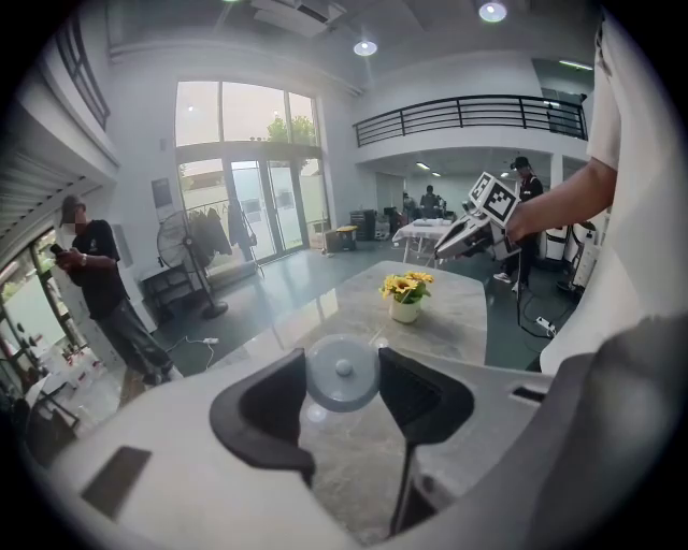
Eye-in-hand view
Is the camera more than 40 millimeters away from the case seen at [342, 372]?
Yes

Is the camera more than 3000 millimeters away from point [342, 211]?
Yes

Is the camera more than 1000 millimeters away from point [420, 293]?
No

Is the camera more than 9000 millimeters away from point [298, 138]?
No

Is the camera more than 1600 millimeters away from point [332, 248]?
Yes

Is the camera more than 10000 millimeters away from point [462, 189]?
No

